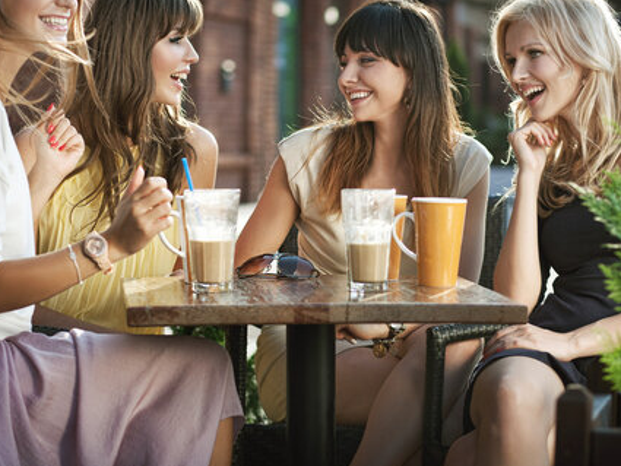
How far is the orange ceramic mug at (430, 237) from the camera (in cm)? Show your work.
Opposite edges: (429, 197), (429, 288)
True size ~ 18.3 cm
Apparent size = 288 - 197 = 91 px
Focal length ~ 1090 px
Depth = focal length * true size / apparent size = 1090 * 18.3 / 91 = 219.2 cm
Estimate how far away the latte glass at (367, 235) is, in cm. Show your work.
Opposite edges: (365, 189), (365, 293)
True size ~ 20.2 cm
Apparent size = 293 - 189 = 104 px
Depth = focal length * true size / apparent size = 1090 * 20.2 / 104 = 211.7 cm
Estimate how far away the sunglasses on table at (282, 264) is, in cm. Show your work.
Opposite edges: (237, 269), (318, 272)
True size ~ 17.8 cm
Apparent size = sqrt((318 - 237)**2 + (272 - 269)**2) = 81 px
Depth = focal length * true size / apparent size = 1090 * 17.8 / 81 = 239.5 cm
